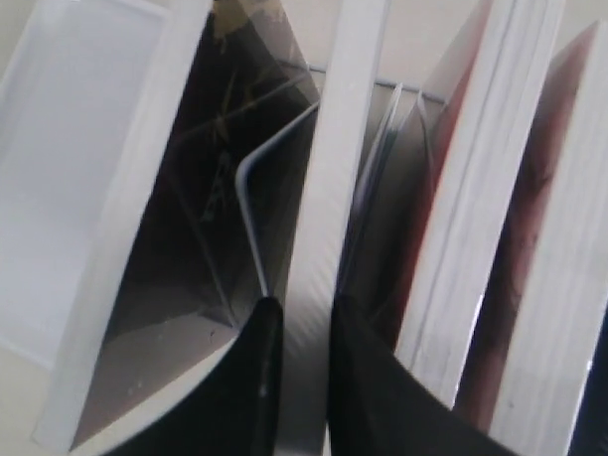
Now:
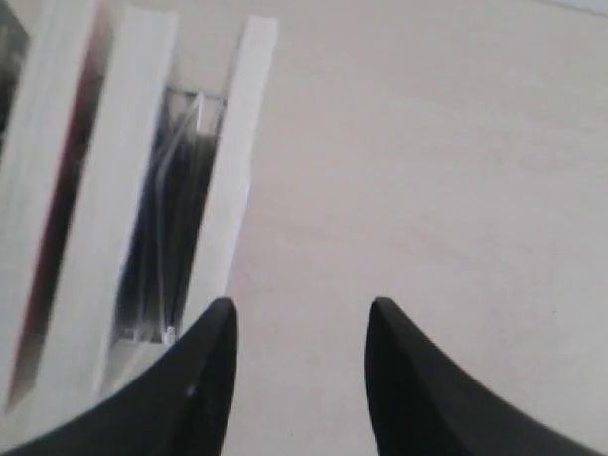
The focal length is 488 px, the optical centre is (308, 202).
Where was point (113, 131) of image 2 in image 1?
[579, 199]
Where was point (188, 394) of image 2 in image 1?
on the gripper
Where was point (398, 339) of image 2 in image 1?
on the gripper
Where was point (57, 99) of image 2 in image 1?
[509, 148]
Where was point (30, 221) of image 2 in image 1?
[459, 310]
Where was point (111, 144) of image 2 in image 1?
[575, 217]
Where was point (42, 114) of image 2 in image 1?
[488, 167]
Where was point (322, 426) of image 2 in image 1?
out of view
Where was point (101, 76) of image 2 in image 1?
[549, 113]
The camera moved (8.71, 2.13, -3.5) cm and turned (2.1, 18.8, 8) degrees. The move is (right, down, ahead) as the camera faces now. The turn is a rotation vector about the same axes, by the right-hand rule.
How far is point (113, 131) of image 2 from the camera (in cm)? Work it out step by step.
Same point in image 1: (579, 199)
Lens distortion: small
Without the rotation = (579, 199) rotated by (-2.1, -18.8, -8) degrees = (395, 193)
Shift in x = 395 - 113 = 282 px
Pixels from centre = 395 - 308 = 87 px
Depth = (focal length * move right - pixels from centre * move ahead) / shift = (488 * 8.71 - 87 * (-3.5)) / 282 = (4250.48 - (-304.5)) / 282 = 4554.98 / 282 = 16.2 cm
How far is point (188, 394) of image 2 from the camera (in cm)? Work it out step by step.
Same point in image 1: it moves with the camera, so can't triangulate
Depth ~ 7.5 cm
